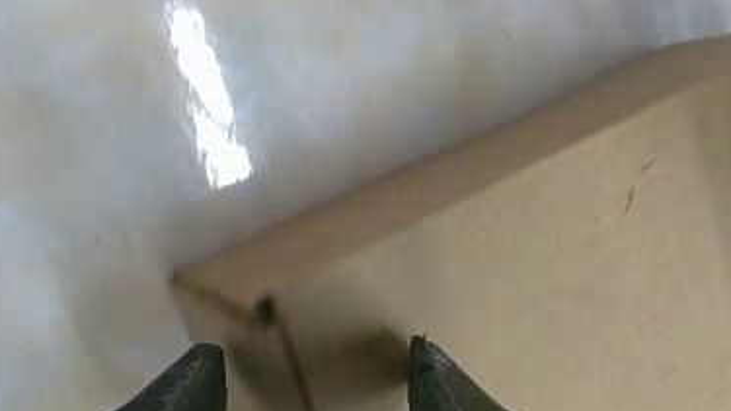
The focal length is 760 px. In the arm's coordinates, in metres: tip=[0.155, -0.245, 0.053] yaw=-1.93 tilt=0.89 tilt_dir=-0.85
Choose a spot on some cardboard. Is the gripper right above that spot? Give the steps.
Cardboard: pixel (677, 322)
Going straight down, the gripper lands at: (312, 362)
Error right in the picture ≈ 0.096 m
Error up in the picture ≈ 0.000 m
Picture right, in the arm's axes = (cos(yaw), sin(yaw)) = (cos(-1.93), sin(-1.93)) = (-0.352, -0.936)
Picture up, in the arm's axes = (-sin(yaw), cos(yaw)) = (0.936, -0.352)
Move = error right × picture right + error up × picture up = 0.096 × (-0.352, -0.936) + 0.000 × (0.936, -0.352) = (-0.034, -0.090) m
Target = tip + move = (0.155, -0.245) + (-0.034, -0.090) = (0.121, -0.335) m
Distance to move = √((-0.034)² + (-0.090)²) = 0.096 m
Lined up (within 0.02 m)? 0.096 ≥ 0.02, so no
